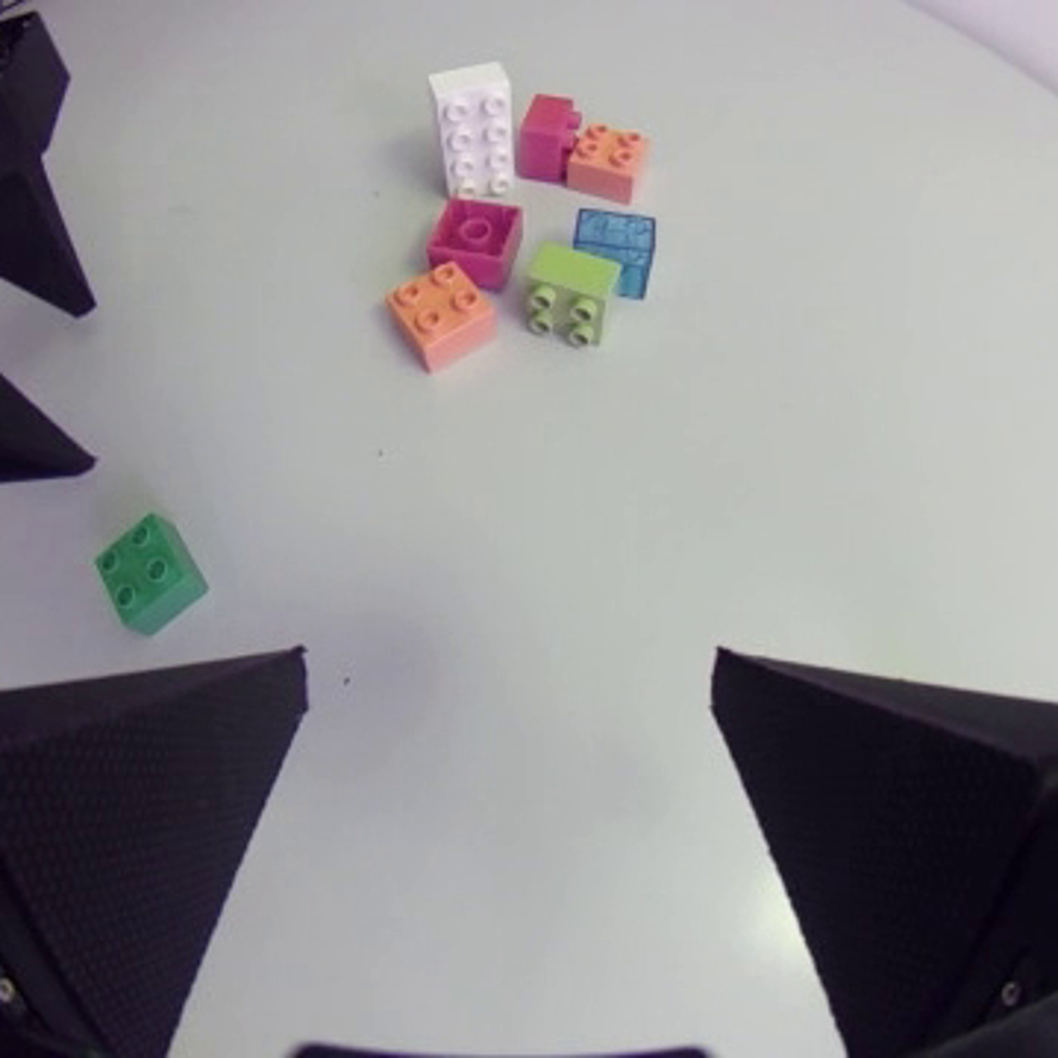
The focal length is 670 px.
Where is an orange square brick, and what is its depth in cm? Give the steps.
Location: (442, 310)
Opposite edges: (408, 336), (477, 290)
Size in the image = sqrt((477 - 408)**2 + (336 - 290)**2) = 83 px
Actual size ~ 3.1 cm
Depth = focal length * actual size / size in the image = 670 * 3.1 / 83 = 25.0 cm
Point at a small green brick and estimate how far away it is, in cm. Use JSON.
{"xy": [148, 571], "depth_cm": 20.7}
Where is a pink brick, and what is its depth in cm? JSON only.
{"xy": [548, 133], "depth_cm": 26.6}
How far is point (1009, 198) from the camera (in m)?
0.299
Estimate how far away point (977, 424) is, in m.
0.243
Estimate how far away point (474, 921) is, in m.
0.184
